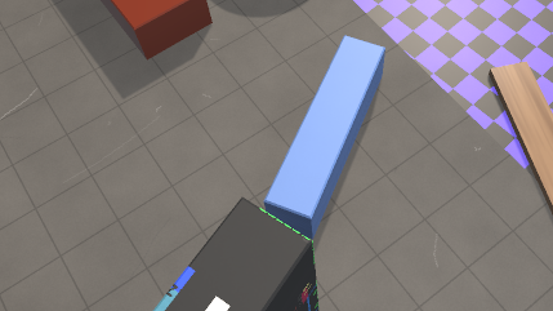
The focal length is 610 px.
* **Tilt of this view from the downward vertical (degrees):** 28
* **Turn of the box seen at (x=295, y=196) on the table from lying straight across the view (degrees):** 66
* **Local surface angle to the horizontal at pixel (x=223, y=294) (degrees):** 0
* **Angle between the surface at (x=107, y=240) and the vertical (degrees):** 90
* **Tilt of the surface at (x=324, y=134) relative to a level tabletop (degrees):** 0
